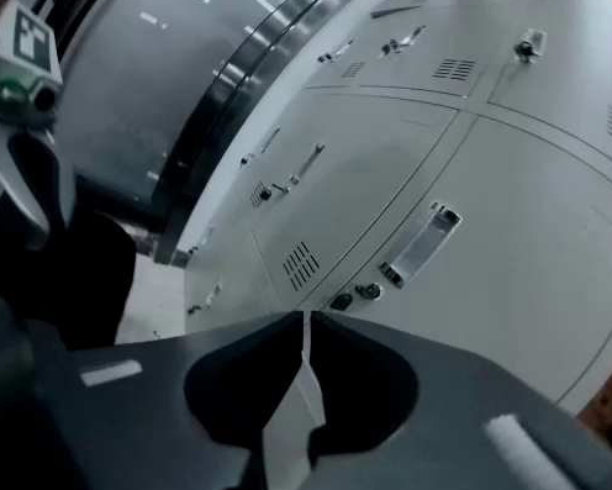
the depth at the small lock located at column 368, row 290? 8.6 inches.
Can you tell me whether the spot at column 284, row 174 or the spot at column 223, row 216 is closer to the camera? The spot at column 284, row 174.
Quick sanity check: the spot at column 280, row 166 more than 30 inches out from the camera? No.
The spot at column 421, row 283 closer than the spot at column 325, row 124? Yes.
What distance is the spot at column 304, row 180 from the camera at? 14.4 inches.
